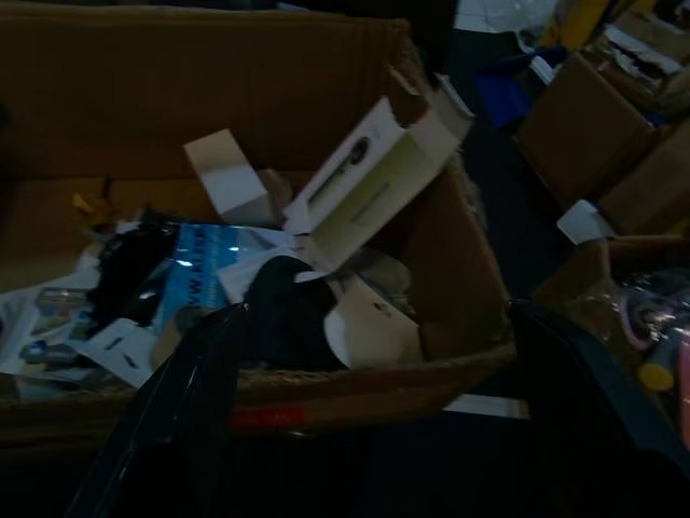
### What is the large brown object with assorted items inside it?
It is a cardboard box.

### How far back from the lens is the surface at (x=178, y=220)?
36.9 cm.

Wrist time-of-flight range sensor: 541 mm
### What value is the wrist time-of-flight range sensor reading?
The wrist time-of-flight range sensor reads 541 mm.

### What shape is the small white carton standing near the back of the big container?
It is a rectangular box shape.

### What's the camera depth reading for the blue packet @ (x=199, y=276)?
33.1 cm.

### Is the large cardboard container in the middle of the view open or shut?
It is open.

